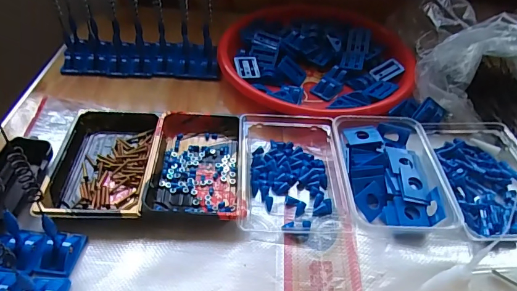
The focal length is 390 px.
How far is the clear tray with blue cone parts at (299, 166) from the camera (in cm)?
46.1
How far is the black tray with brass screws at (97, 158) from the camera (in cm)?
44.7
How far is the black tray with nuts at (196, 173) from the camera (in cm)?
45.6
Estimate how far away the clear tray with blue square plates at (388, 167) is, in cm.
45.0
